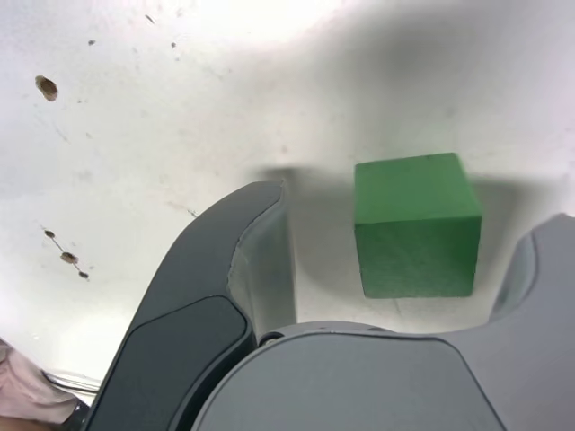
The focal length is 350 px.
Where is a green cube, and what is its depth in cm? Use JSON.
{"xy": [418, 210], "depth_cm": 11.6}
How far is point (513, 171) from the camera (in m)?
0.136
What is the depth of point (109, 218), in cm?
19.3
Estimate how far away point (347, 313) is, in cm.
21.0
